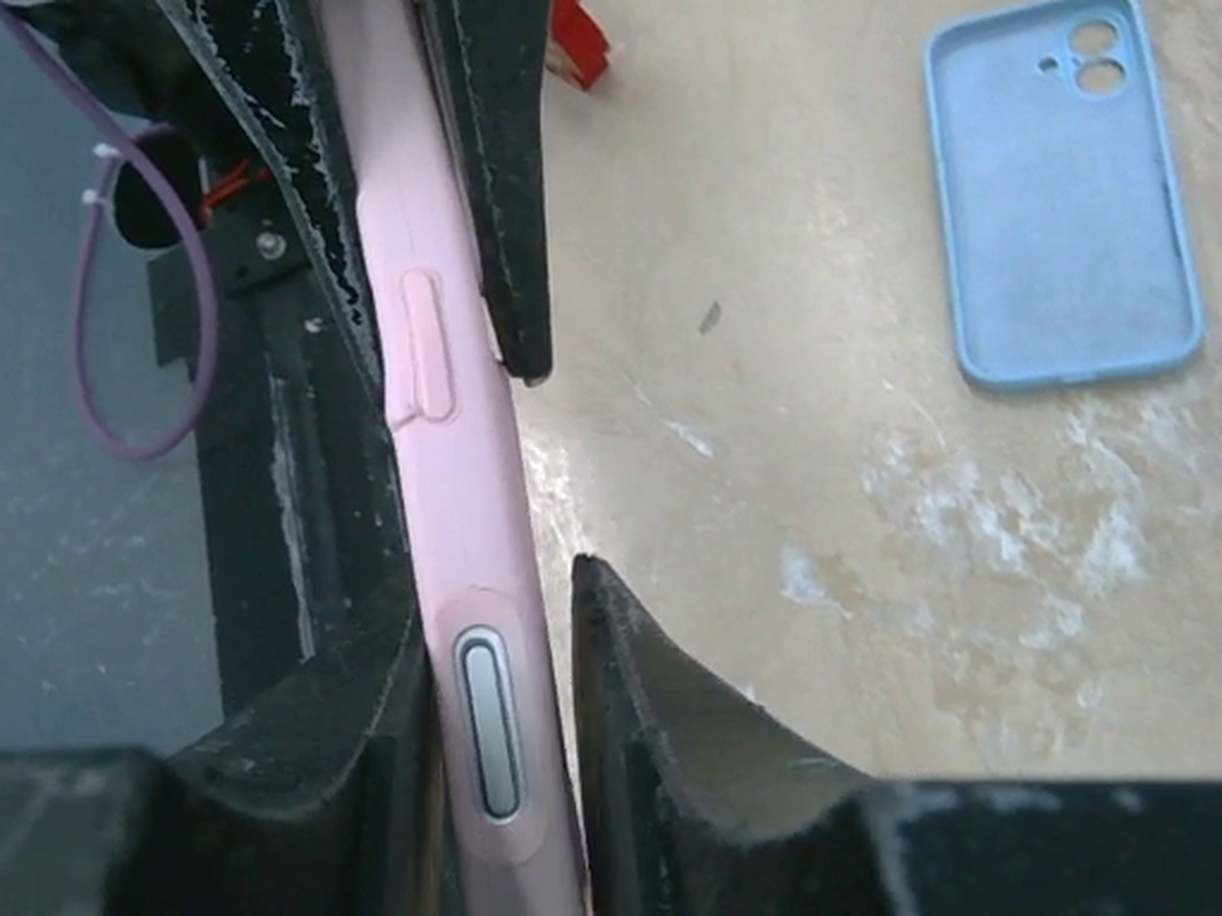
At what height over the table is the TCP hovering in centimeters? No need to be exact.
24 cm.

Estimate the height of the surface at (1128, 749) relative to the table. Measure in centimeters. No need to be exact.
0 cm.

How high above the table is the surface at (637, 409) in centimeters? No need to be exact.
0 cm.

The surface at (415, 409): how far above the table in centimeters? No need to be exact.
29 cm.

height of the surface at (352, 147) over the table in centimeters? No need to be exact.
29 cm.

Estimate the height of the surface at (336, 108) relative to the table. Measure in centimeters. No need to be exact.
30 cm.

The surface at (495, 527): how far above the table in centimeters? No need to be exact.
28 cm.

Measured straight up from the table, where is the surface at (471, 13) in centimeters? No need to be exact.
30 cm.

